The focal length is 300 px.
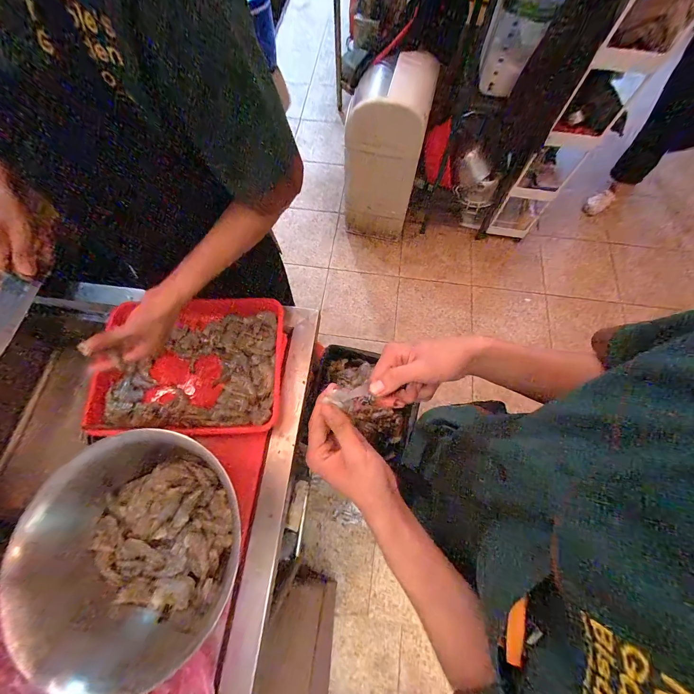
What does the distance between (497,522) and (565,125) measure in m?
1.519

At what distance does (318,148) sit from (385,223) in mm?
839

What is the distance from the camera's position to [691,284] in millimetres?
1701

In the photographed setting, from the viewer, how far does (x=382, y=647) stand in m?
1.240

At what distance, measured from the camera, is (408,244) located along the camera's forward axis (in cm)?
180.0

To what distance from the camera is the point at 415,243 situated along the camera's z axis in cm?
179.7

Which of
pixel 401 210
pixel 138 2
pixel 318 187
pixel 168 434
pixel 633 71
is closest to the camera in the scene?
pixel 138 2

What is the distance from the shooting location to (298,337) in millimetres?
652

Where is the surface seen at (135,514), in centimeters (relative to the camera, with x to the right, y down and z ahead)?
(-34.1, 27.0, 48.5)

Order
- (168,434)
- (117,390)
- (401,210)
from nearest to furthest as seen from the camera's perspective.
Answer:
(168,434)
(117,390)
(401,210)

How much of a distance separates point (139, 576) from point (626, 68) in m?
1.853

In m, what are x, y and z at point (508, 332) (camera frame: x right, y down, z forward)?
(0.856, -0.077, 1.597)

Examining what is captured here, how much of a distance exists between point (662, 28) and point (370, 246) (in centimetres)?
123.1

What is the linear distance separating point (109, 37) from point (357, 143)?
1172 mm

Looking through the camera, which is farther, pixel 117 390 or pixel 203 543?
pixel 117 390

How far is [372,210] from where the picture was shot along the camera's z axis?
1.692 m

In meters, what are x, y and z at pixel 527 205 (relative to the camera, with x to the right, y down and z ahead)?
(0.958, -0.752, 1.595)

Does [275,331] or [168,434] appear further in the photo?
[275,331]

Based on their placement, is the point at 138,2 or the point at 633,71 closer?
the point at 138,2

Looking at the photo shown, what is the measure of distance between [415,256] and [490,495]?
1599 mm

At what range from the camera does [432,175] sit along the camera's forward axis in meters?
1.494

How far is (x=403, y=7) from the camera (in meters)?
1.270

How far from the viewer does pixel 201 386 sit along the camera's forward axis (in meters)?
0.604
